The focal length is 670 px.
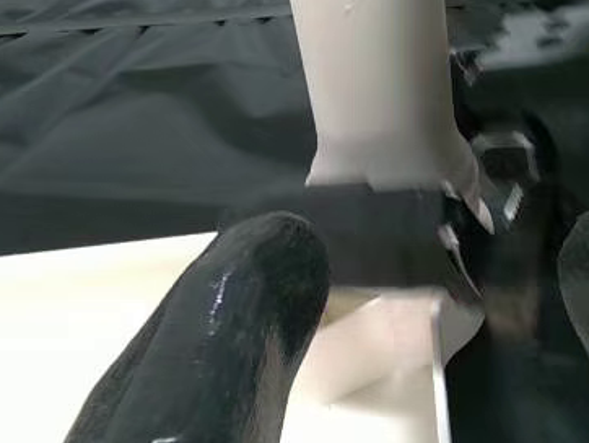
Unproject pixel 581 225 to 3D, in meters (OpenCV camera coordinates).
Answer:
(0.041, 0.001, 0.091)

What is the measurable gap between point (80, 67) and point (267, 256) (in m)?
0.327

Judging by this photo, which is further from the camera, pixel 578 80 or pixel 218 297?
pixel 578 80

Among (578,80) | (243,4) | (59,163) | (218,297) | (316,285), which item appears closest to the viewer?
(218,297)

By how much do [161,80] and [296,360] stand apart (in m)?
0.279

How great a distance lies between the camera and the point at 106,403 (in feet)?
0.216

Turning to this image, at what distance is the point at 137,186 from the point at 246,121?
0.183 ft

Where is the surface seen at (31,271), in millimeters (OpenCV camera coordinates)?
(-89, 17, 242)

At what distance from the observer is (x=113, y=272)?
0.758 ft

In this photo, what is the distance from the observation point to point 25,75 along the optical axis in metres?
0.380

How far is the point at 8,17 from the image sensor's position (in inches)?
17.78

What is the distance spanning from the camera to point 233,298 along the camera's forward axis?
0.239 feet

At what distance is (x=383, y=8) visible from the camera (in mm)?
155

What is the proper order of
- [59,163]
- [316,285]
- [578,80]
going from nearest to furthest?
[316,285]
[578,80]
[59,163]

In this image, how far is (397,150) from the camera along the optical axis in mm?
170

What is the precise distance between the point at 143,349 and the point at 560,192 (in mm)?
106

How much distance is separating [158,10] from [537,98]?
1.070 ft

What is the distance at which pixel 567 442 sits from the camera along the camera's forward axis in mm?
162

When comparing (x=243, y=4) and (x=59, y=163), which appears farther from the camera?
(x=243, y=4)

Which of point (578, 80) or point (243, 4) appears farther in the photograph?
point (243, 4)

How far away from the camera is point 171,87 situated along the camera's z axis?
0.341m

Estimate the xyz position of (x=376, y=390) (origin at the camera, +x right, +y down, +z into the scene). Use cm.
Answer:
(2.2, 4.5, 17.5)

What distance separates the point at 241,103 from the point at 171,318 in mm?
252
